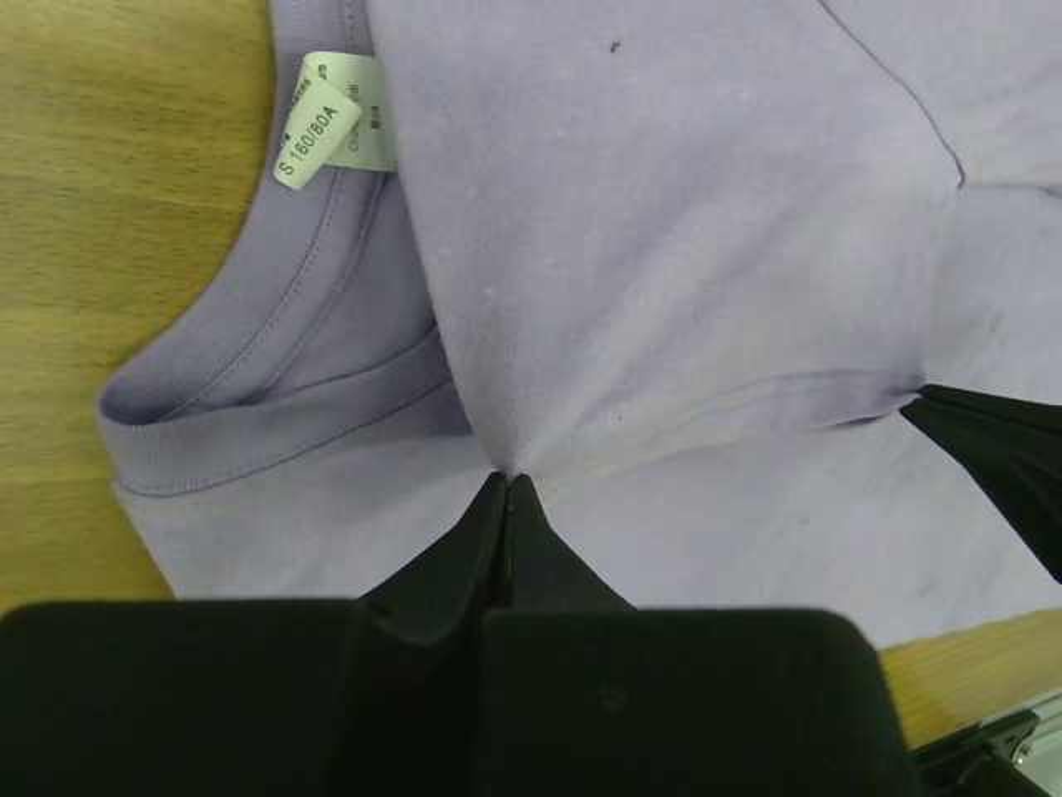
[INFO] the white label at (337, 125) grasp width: 2.4 cm
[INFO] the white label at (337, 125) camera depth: 14.9 cm
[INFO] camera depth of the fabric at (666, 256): 20.2 cm
